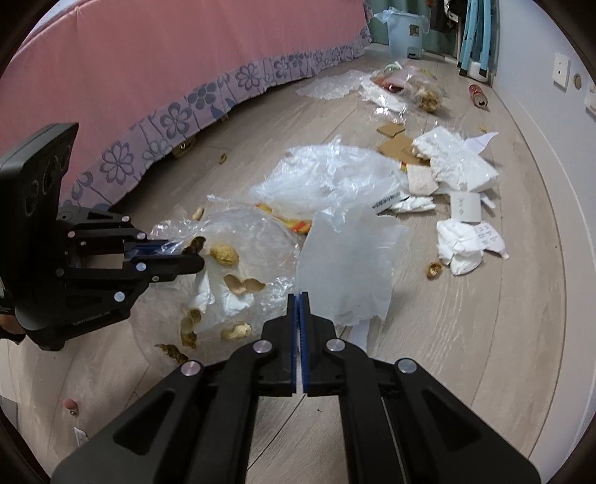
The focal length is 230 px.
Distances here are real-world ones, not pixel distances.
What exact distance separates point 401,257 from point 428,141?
7.96 inches

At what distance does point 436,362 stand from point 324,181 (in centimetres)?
27.1

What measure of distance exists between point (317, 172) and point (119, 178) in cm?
36.9

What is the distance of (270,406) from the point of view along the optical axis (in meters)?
0.193

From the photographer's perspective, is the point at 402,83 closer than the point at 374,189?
No

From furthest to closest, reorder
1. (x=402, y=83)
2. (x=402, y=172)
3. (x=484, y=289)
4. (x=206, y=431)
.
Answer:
(x=402, y=83) → (x=402, y=172) → (x=484, y=289) → (x=206, y=431)

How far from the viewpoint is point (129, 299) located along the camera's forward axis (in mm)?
110

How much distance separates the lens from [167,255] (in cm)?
13.7

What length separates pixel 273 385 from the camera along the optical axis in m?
0.067

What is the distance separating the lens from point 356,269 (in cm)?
16.1

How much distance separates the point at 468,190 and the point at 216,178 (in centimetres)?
42.4

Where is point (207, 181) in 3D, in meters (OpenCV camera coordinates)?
(-0.169, -0.127, 0.403)

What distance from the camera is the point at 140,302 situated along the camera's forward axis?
0.498 ft

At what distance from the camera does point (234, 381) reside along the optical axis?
0.062 metres

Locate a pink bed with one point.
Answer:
(167, 67)

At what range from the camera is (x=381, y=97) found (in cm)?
43.7

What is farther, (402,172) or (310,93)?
(310,93)

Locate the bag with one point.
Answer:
(245,231)

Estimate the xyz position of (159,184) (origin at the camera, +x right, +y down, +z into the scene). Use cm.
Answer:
(-30.2, -14.1, 43.1)
